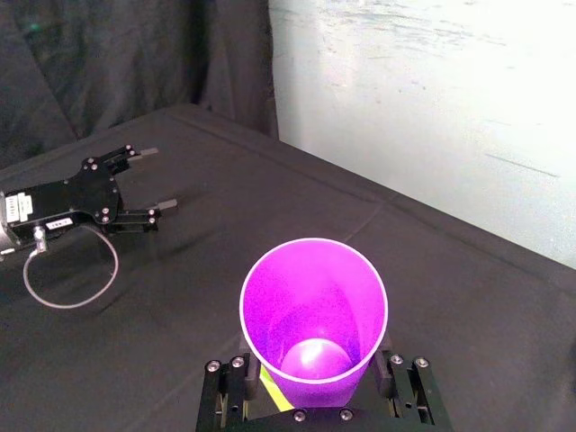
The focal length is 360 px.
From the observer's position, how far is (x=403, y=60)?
0.693m

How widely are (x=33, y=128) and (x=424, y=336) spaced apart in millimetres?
758

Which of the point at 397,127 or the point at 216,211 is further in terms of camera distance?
the point at 397,127

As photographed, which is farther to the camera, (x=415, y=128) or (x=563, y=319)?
(x=415, y=128)

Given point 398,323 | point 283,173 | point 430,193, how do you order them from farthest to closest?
point 430,193, point 283,173, point 398,323

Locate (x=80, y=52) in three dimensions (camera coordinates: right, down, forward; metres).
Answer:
(-0.395, -0.317, 0.658)

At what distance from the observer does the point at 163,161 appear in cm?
63.8

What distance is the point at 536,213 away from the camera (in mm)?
653

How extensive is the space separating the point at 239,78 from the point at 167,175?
14.53 inches

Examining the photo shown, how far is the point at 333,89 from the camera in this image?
0.857 meters

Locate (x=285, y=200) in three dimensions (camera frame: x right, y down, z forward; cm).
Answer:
(-0.8, -3.2, 52.6)

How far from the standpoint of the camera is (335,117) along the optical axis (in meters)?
0.899

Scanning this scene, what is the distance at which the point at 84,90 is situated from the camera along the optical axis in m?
0.692

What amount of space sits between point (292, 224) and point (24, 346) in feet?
1.077

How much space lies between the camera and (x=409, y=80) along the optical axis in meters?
0.704

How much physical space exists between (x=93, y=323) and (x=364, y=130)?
69.6cm

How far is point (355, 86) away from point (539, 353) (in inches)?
25.64

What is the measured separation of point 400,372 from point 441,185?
2.302 feet

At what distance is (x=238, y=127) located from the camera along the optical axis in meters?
0.722

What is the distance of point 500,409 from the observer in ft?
0.954

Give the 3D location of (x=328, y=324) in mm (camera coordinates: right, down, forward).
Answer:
(20, 56, 194)

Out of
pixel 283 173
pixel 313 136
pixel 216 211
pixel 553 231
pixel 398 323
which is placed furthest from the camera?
pixel 313 136
